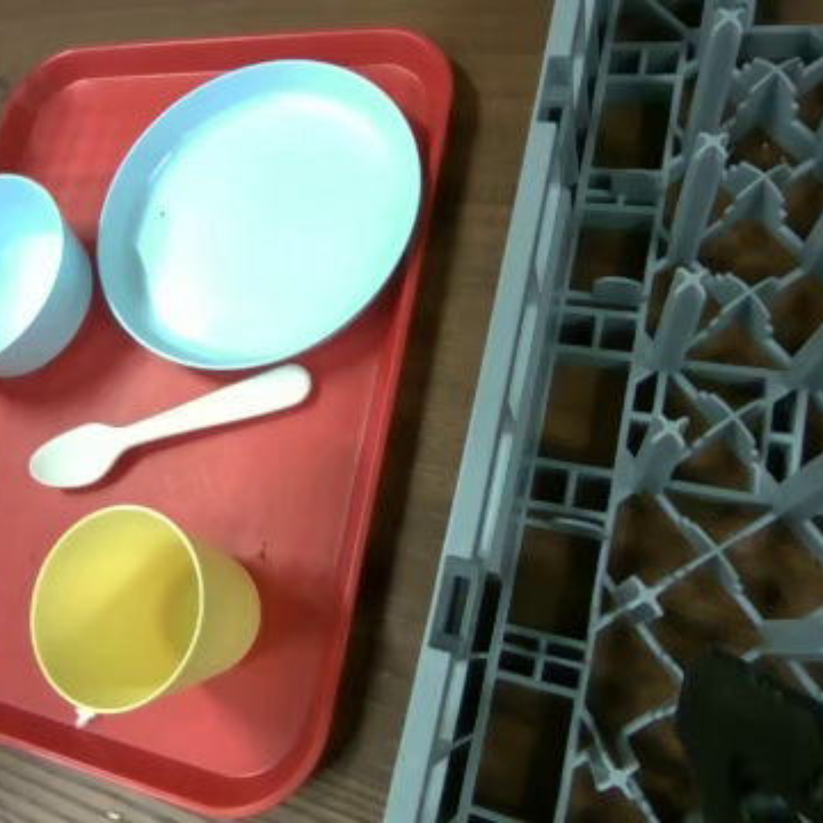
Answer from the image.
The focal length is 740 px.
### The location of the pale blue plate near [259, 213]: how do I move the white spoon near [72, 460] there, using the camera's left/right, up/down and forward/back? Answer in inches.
right 3.8 inches, up 5.4 inches and forward 0.8 inches

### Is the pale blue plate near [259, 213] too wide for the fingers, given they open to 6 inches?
yes

